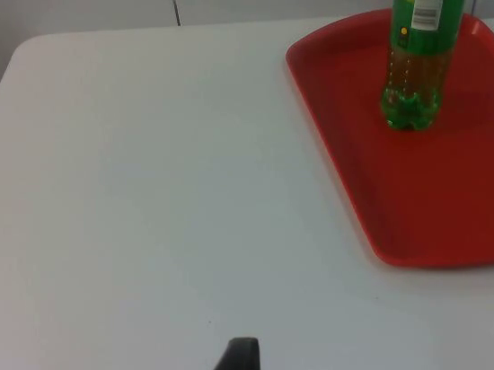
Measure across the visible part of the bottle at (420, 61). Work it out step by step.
Actual size ≈ 5.8 cm
Edge pixels: (388, 58), (448, 65)
Apparent size = sqrt((448 - 388)^2 + (65 - 58)^2) = 60 px
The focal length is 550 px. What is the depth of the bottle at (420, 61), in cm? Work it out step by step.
Distance = focal length * actual size / apparent size = 550 * 5.8 / 60 = 53.2 cm
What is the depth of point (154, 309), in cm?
45.6
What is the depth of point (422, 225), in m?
0.503
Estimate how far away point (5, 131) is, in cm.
61.0
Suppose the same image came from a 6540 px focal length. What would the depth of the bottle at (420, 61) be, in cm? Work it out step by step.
Distance = focal length * actual size / apparent size = 6540 * 5.8 / 60 = 632.2 cm
